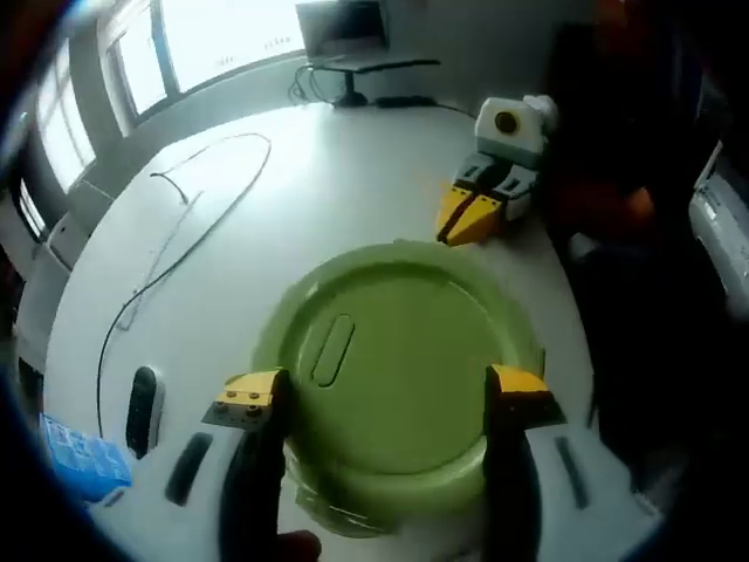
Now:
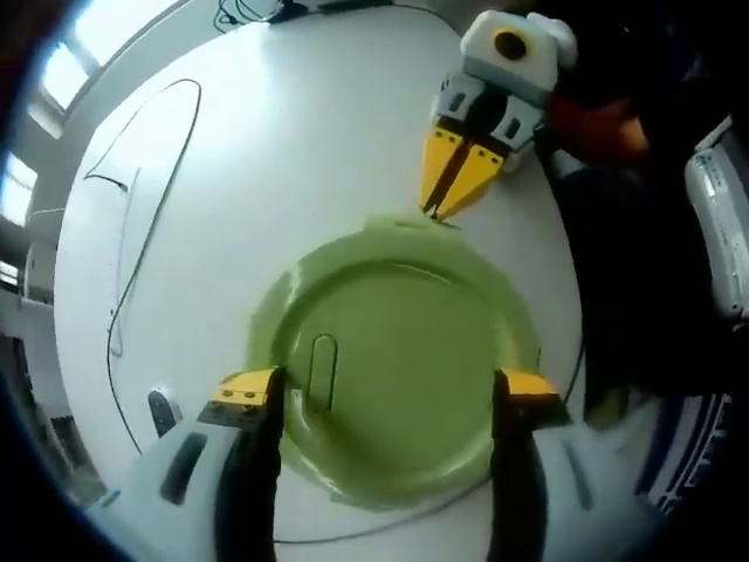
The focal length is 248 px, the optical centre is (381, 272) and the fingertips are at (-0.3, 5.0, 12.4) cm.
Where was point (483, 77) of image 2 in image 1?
[491, 153]
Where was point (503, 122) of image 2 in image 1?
[505, 181]
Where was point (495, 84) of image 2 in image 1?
[500, 157]
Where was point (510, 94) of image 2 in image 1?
[513, 163]
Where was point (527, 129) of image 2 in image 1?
[524, 185]
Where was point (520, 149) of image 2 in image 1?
[517, 197]
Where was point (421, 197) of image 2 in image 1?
[437, 230]
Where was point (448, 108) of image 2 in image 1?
[463, 175]
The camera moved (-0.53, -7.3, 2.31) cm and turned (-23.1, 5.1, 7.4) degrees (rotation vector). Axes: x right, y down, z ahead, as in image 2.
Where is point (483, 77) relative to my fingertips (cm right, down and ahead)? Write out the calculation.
In image 1: (491, 153)
Lens distortion: too large to triangulate
Depth ≈ 13.3 cm
Right of the camera ≈ 7.9 cm
Down from the camera ≈ -14.8 cm
Offset = (right, down, depth) - fingertips = (7.9, -14.8, 13.3) - (-0.3, 5.0, 12.4) = (8.2, -19.8, 0.9) cm
Between the fingers? no
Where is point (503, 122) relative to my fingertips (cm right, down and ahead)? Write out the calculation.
In image 1: (505, 181)
Lens distortion: too large to triangulate
Depth ≈ 13.2 cm
Right of the camera ≈ 8.4 cm
Down from the camera ≈ -10.3 cm
Offset = (right, down, depth) - fingertips = (8.4, -10.3, 13.2) - (-0.3, 5.0, 12.4) = (8.7, -15.3, 0.8) cm
Between the fingers? no
